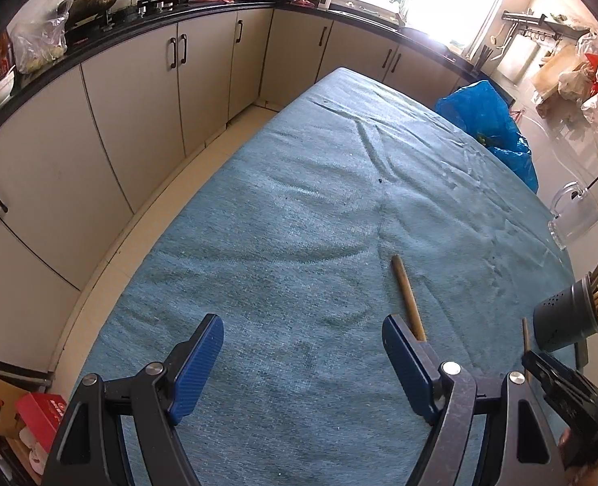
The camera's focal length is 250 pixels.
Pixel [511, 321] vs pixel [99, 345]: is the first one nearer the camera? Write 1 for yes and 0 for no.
0
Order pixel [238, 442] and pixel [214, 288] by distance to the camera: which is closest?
pixel [238, 442]
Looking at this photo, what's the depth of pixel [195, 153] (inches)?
~46.2 in
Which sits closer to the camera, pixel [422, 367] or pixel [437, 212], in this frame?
pixel [422, 367]
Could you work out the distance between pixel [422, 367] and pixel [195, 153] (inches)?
~53.2 in
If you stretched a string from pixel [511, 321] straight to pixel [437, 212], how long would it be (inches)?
~6.2 in
